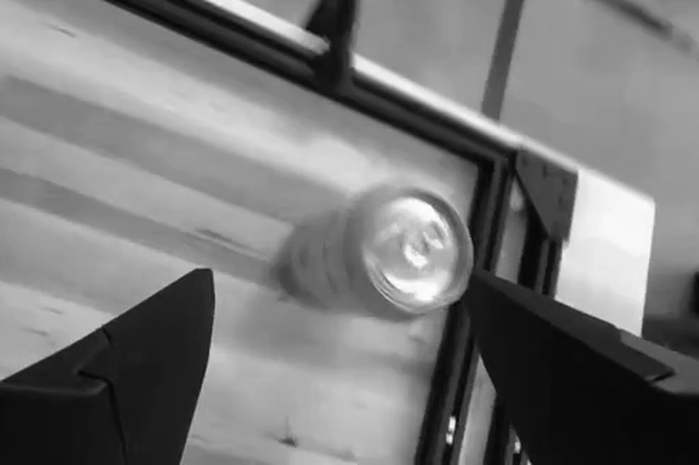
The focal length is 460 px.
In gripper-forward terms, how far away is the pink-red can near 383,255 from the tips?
Approx. 8.4cm.
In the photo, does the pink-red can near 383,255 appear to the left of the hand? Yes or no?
No.
